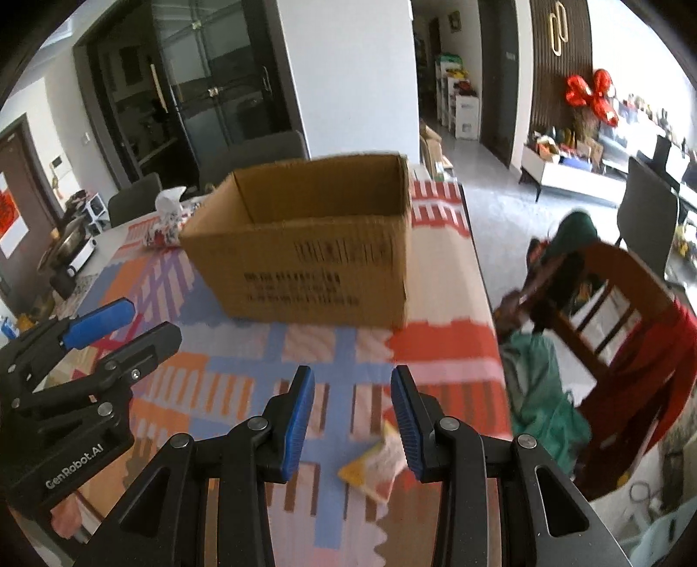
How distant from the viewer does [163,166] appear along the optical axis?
5.881 ft

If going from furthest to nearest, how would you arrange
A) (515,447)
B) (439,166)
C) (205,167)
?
(439,166), (205,167), (515,447)

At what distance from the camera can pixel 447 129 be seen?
3.09 meters

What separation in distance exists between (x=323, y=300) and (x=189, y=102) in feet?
5.61

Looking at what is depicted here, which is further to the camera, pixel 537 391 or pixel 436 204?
pixel 436 204

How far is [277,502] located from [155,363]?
18.7 centimetres

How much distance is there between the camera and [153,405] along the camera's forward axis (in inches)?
10.56

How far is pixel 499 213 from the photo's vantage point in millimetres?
1654

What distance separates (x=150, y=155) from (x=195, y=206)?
209.6cm

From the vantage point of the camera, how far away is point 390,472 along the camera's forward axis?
0.19 m

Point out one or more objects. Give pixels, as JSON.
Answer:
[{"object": "wooden chair", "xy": [610, 314]}]

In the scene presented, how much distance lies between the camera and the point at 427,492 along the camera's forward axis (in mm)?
188

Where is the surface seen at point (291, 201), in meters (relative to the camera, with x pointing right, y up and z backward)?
(-0.084, 0.136, -0.346)

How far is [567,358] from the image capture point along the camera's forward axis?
3.029 ft

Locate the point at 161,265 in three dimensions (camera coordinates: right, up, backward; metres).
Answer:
(-0.414, 0.076, -0.471)

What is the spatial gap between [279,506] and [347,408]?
0.403 feet

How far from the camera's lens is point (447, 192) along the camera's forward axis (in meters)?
0.49

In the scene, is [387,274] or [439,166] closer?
[387,274]
